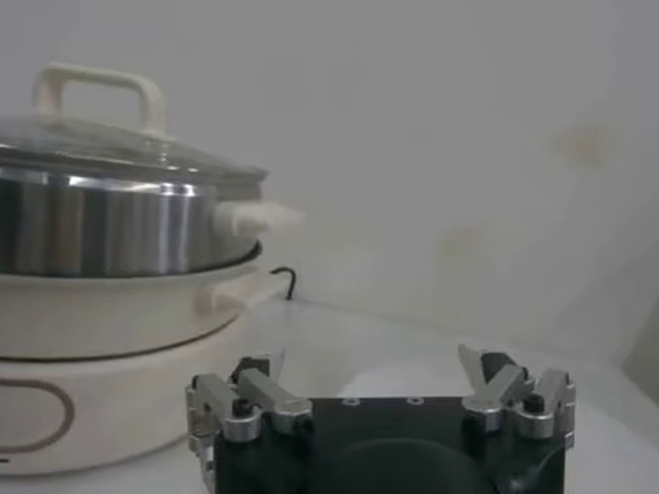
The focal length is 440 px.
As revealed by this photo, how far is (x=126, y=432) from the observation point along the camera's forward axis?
31.9 cm

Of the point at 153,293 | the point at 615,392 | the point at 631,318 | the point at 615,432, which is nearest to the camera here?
the point at 153,293

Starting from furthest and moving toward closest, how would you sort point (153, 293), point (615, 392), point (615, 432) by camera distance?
point (615, 392) > point (615, 432) > point (153, 293)

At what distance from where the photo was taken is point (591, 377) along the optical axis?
60.9 centimetres

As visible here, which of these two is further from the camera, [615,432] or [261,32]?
[261,32]

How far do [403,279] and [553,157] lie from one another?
0.974ft

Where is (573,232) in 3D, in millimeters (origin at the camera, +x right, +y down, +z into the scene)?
(378, -22, 663)

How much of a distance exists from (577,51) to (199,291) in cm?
63.5

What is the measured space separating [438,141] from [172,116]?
1.441 feet

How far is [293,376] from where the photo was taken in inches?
19.56

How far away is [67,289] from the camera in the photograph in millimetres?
276

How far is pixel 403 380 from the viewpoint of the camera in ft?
1.675

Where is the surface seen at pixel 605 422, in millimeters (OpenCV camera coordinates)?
(317, 201, 483)

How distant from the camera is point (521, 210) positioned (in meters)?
0.673

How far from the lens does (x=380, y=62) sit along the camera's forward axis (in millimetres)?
682

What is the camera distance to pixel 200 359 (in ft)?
1.138

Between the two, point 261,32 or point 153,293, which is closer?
point 153,293

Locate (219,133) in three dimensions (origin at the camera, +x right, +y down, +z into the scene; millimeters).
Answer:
(-181, -187, 745)

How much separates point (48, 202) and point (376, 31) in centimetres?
56.5

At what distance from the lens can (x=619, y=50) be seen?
0.619 metres

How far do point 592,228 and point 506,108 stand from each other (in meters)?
0.228

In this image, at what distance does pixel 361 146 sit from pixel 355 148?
11 mm

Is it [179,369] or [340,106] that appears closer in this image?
[179,369]
